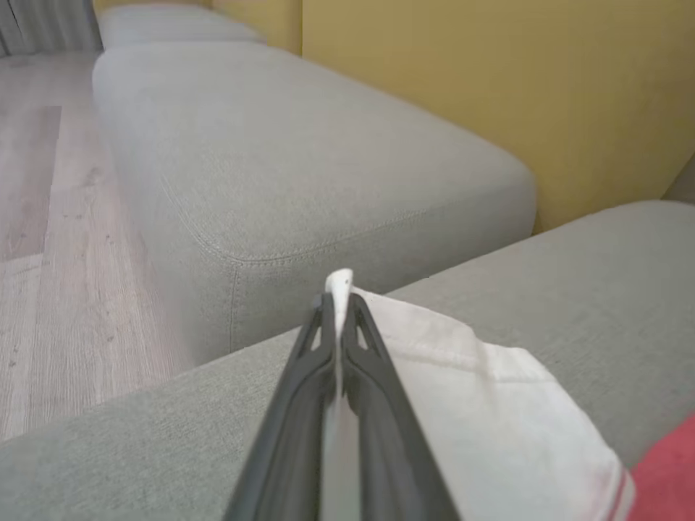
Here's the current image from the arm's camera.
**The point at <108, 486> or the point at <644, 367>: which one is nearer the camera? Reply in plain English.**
the point at <108, 486>

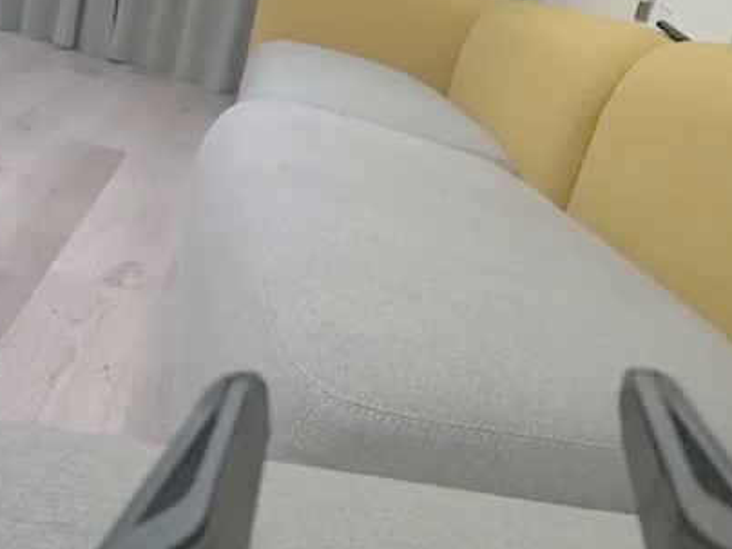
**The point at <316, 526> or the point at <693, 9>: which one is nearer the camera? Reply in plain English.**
the point at <316, 526>

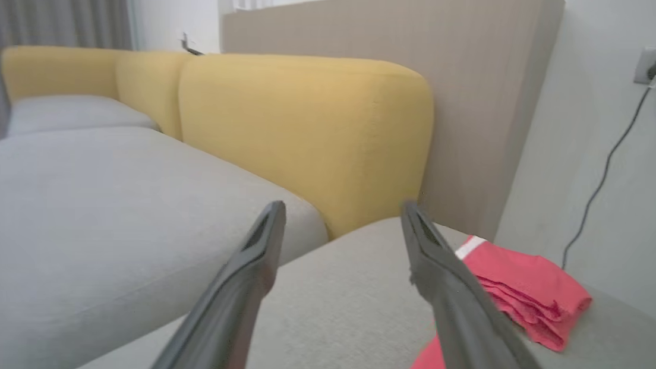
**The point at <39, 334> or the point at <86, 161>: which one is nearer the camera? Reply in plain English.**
the point at <39, 334>

